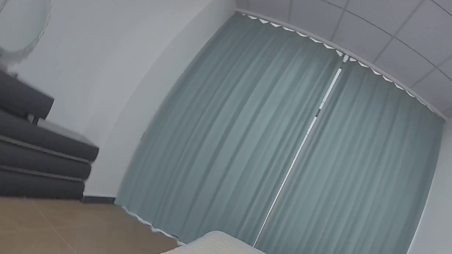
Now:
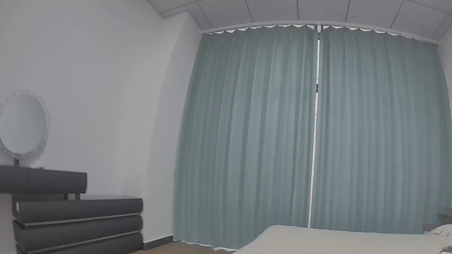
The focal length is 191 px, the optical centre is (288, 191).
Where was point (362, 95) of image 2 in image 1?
[356, 138]
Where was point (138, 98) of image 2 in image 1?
[142, 43]
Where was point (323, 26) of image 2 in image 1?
[350, 58]
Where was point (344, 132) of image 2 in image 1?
[325, 166]
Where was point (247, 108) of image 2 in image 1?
[242, 102]
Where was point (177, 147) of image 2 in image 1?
[157, 109]
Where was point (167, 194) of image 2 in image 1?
[127, 153]
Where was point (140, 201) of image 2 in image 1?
[96, 150]
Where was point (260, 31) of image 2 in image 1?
[290, 34]
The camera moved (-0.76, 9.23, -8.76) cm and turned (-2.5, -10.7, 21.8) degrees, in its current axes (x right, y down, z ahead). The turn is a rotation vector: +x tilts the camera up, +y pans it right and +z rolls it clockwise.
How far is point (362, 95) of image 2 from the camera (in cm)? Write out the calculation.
Match in image 1: (356, 138)
Lens distortion: too large to triangulate
Depth by eye: about 192.4 cm
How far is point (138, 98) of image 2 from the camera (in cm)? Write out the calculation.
Match in image 1: (142, 43)
Lens distortion: too large to triangulate
Depth by eye: about 169.5 cm
